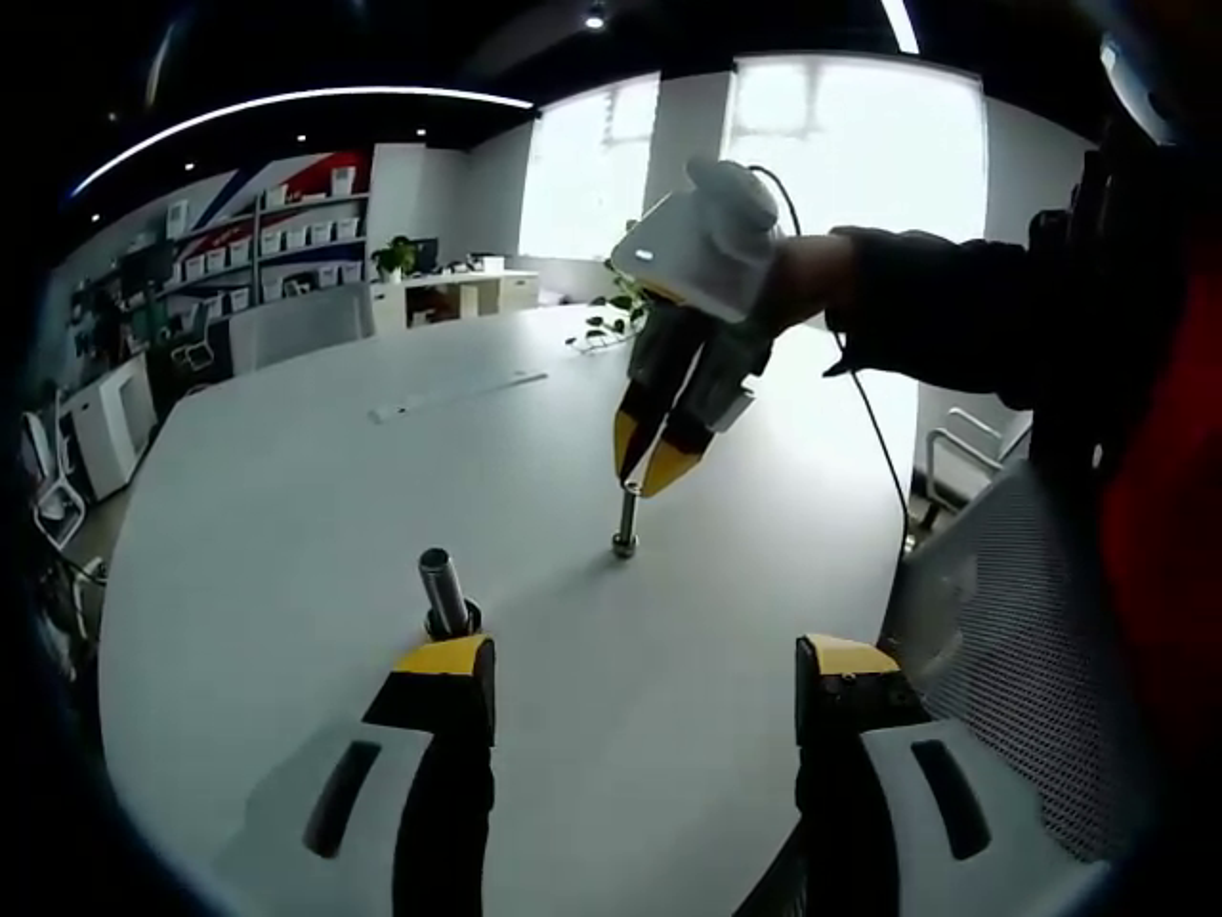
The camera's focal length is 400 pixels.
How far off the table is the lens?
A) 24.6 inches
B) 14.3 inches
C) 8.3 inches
C) 8.3 inches
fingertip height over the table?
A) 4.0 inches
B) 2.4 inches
A) 4.0 inches
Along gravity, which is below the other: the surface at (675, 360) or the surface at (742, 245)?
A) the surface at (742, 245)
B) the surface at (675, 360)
B) the surface at (675, 360)
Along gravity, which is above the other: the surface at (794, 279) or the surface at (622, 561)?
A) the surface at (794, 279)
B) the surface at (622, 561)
A) the surface at (794, 279)
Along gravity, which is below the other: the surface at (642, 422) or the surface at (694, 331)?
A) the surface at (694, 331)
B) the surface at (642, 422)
B) the surface at (642, 422)
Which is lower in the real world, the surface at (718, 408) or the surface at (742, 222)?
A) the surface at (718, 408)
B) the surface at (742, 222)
A) the surface at (718, 408)
